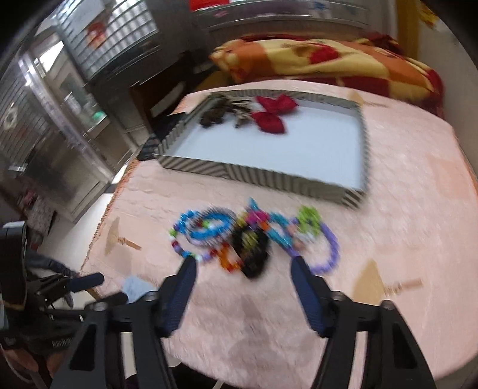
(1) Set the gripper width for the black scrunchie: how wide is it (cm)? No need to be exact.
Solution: 4 cm
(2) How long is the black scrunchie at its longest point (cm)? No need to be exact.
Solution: 5 cm
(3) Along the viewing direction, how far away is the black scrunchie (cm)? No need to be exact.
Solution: 18 cm
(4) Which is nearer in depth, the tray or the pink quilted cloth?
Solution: the pink quilted cloth
